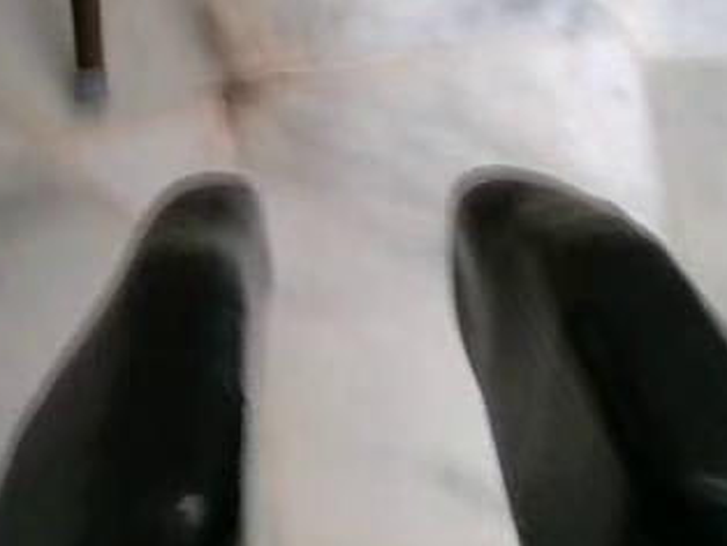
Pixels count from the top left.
point <380, 544> range from camera	0.658 meters
camera depth of point <531, 61>	0.718 meters
point <633, 146> depth (from camera)	0.718 meters
point <302, 392> camera range	0.666 meters
sensor-to-point <373, 225> distance	0.689 meters
